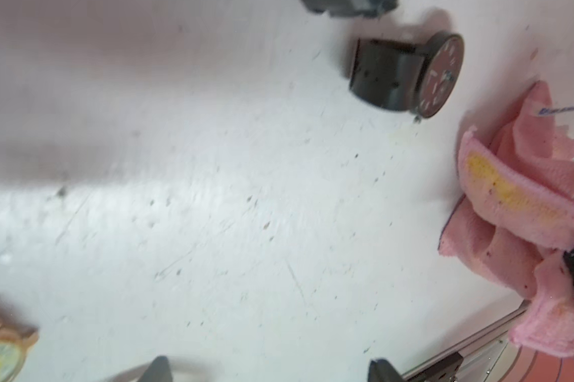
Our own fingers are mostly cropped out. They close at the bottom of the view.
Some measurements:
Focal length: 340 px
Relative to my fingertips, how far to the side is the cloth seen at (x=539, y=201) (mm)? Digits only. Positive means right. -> 157
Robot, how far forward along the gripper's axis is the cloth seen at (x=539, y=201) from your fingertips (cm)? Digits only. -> 10.8
